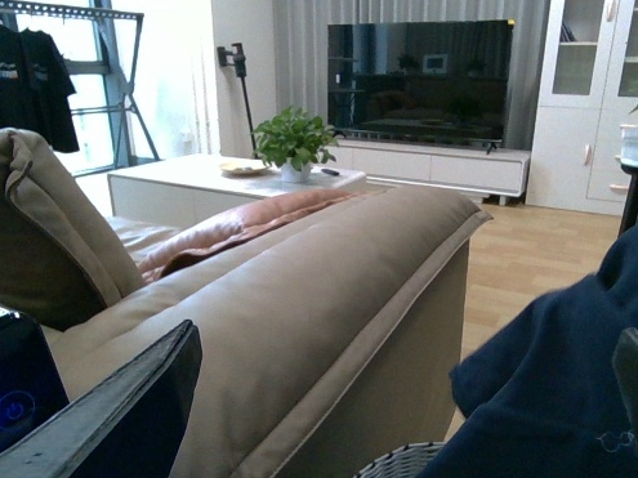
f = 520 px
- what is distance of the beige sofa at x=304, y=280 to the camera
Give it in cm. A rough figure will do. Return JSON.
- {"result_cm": 64}
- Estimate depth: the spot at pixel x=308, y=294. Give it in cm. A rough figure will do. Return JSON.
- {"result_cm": 62}
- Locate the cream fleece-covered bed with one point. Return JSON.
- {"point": null}
